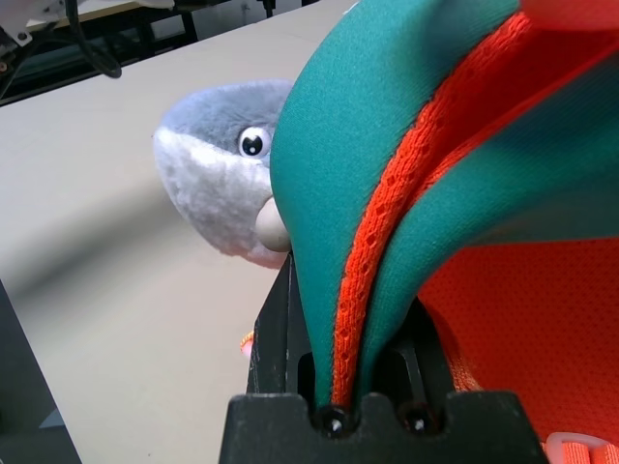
What's the distance from my viewpoint to point (x=281, y=246)? 4.5 in
What's the distance from my viewpoint to point (x=93, y=217)? 14.9 in
What's the distance from my viewpoint to point (x=105, y=209)? 15.2 in
What's the distance from my viewpoint to point (x=377, y=275)? 2.7 in
What's the distance from my viewpoint to point (x=290, y=20)? 31.0 in
What's the distance from my viewpoint to point (x=231, y=358)? 10.3 in
